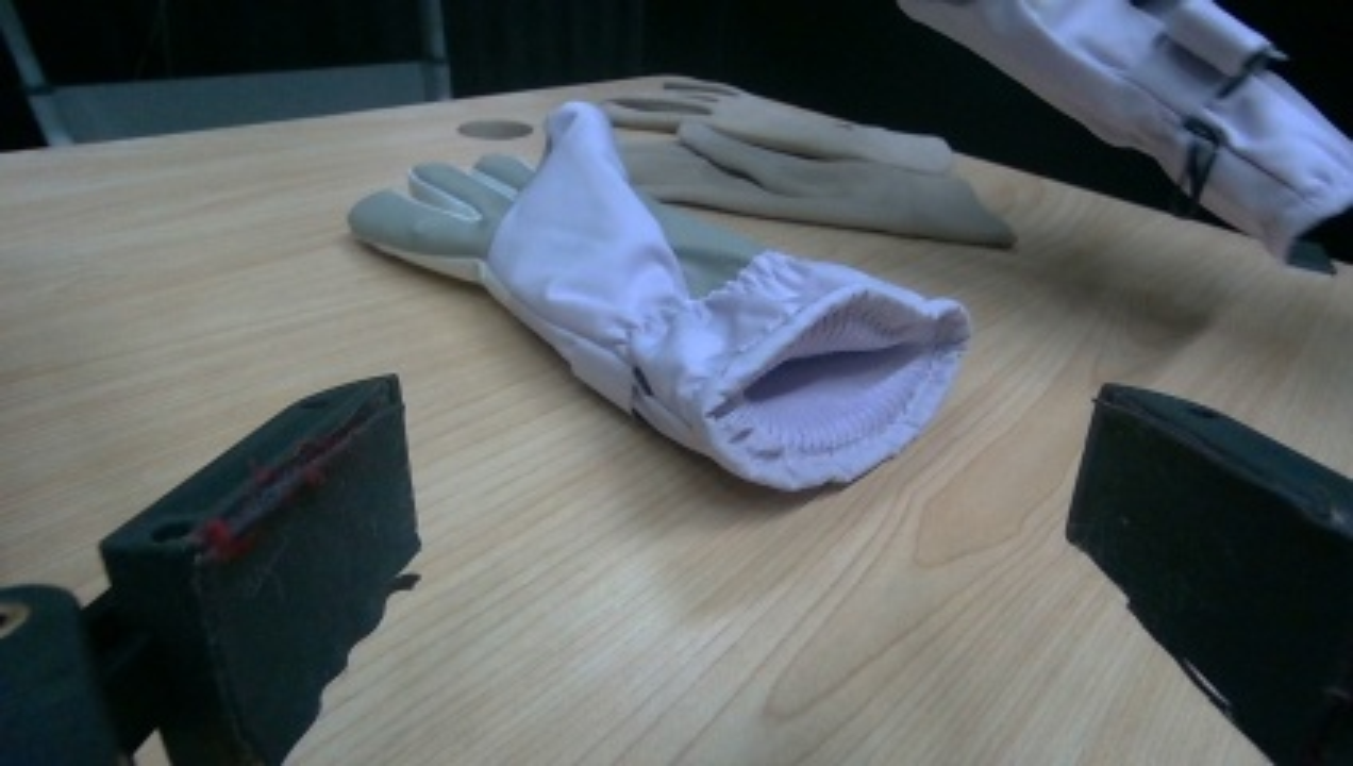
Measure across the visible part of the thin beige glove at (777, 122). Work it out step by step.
Physical span ≈ 22.7 cm
Edges: (625, 98), (949, 151)
Span in pixels = √((949 − 625)² + (151 − 98)²) = 328 px
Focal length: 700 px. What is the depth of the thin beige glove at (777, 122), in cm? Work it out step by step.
Depth = focal length × physical span / span in pixels = 700 × 22.7 / 328 = 48.4 cm
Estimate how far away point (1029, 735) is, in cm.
13.6
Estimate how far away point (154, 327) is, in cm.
23.7
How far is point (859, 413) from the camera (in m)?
0.198
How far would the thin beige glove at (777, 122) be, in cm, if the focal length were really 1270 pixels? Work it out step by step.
Depth = focal length × physical span / span in pixels = 1270 × 22.7 / 328 = 87.9 cm
